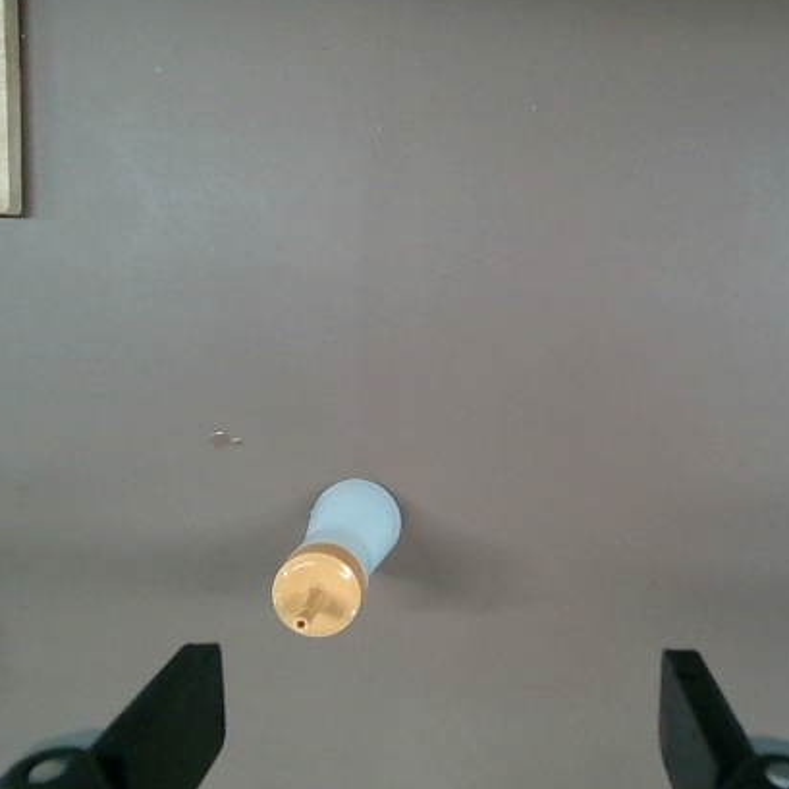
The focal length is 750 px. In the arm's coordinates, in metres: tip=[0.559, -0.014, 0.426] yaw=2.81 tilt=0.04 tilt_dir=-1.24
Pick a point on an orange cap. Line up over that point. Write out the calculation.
Orange cap: at (313, 593)
Spot straight below the gripper: (493, 424)
Gap right in the picture ≈ -0.103 m
Gap up in the picture ≈ -0.078 m
Picture right, in the arm's axes = (cos(yaw), sin(yaw)) = (cos(2.81), sin(2.81)) = (-0.946, 0.326)
Picture up, in the arm's axes = (-sin(yaw), cos(yaw)) = (-0.326, -0.946)
Move = gap right × picture right + gap up × picture up = -0.103 × (-0.946, 0.326) + (-0.078) × (-0.326, -0.946) = (0.123, 0.040) m
New position = tip + move = (0.559, -0.014) + (0.123, 0.040) = (0.682, 0.026) m
Distance to move = √(0.123² + 0.040²) = 0.129 m
Lined up to begin with (within 0.02 m)? 0.129 ≥ 0.02, so no
